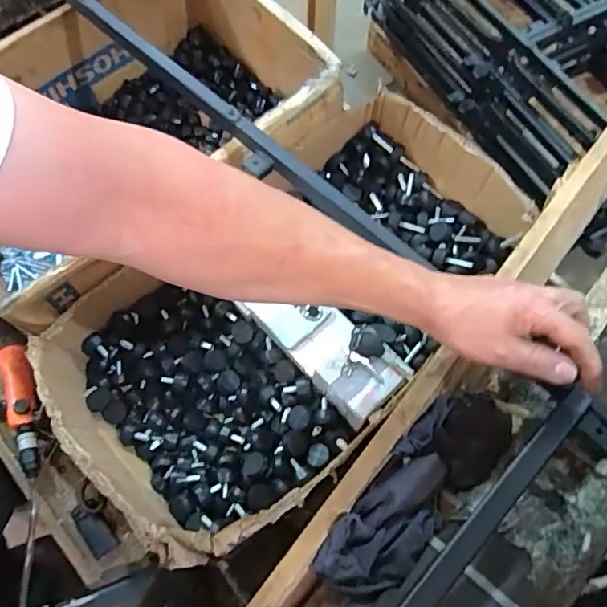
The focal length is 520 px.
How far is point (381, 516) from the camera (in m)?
0.457
